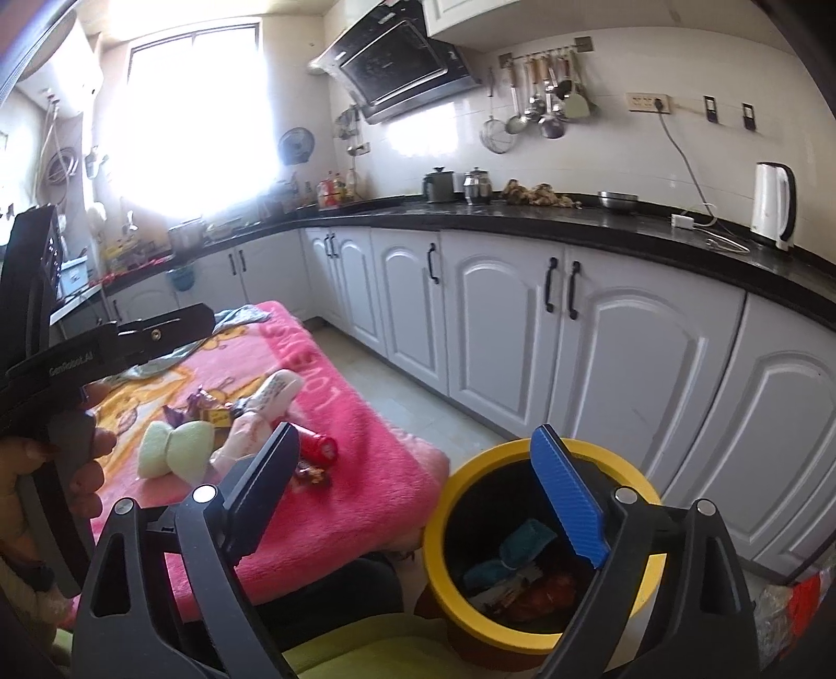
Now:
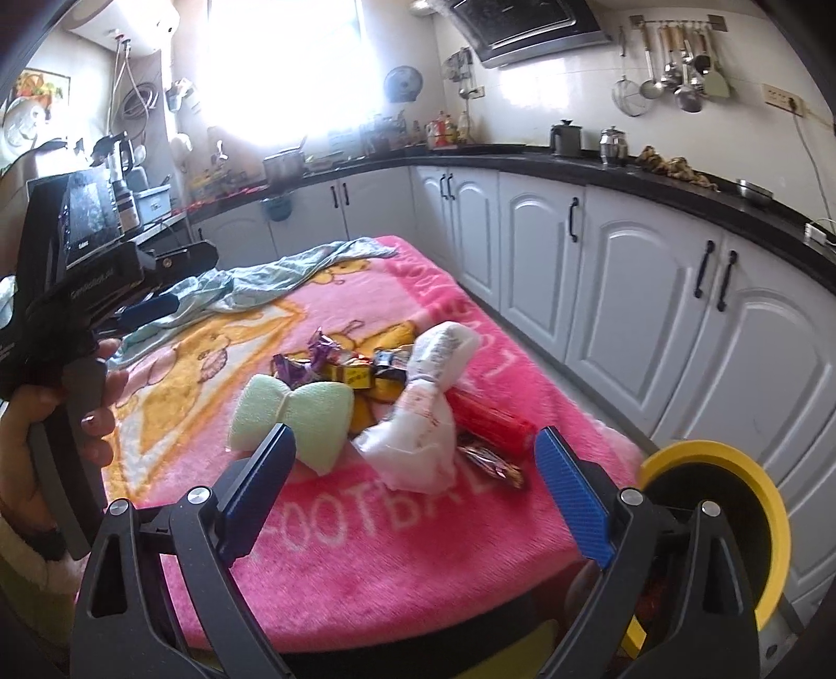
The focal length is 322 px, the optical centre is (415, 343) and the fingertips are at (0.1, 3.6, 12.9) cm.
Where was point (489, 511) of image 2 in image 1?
[302, 504]
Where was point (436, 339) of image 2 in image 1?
[267, 383]
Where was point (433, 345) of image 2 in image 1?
[264, 388]
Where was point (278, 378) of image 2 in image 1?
[165, 422]
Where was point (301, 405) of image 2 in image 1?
[178, 438]
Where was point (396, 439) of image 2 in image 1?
[228, 451]
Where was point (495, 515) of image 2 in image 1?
[306, 506]
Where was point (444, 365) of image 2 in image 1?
[267, 401]
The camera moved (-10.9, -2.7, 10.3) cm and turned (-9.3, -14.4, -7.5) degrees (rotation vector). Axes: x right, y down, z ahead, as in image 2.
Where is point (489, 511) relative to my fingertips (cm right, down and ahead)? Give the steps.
Match in image 1: (302, 504)
Lens distortion: too large to triangulate
Depth ≈ 21.3 cm
Right of the camera ≈ 5.5 cm
Down from the camera ≈ 12.6 cm
From the fingertips = (right, down, depth) - fingertips = (5.5, 12.6, 21.3) - (0.1, 3.6, 12.9) = (5.4, 9.0, 8.4) cm
Between the fingers? no
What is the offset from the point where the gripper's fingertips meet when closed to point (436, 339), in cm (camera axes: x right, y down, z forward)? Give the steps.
Match in image 1: (267, 383)
Lens distortion: too large to triangulate
Depth ≈ 30.4 cm
Right of the camera = (x - centre x) · depth / focal length = (436 - 415) · 30.4 / 322 = 2.0 cm
Down from the camera = (y - centre y) · depth / focal length = (339 - 343) · 30.4 / 322 = -0.4 cm
From the fingertips = (right, down, depth) - fingertips = (2.0, -0.4, 30.4) - (0.1, 3.6, 12.9) = (1.9, -4.0, 17.5) cm
Between the fingers? no
